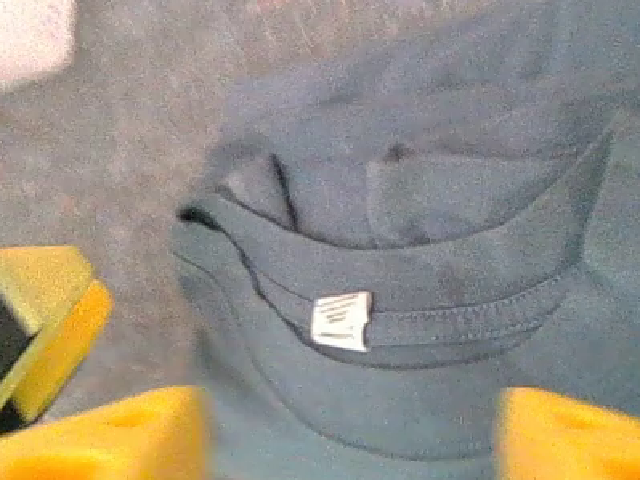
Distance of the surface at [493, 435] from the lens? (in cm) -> 17.9 cm
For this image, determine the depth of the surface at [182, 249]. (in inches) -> 11.3 in
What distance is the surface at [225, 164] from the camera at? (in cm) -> 27.4 cm
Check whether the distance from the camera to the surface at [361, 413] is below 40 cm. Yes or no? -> yes
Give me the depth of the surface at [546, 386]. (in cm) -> 17.1 cm
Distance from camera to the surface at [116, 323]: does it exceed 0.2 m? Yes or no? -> yes
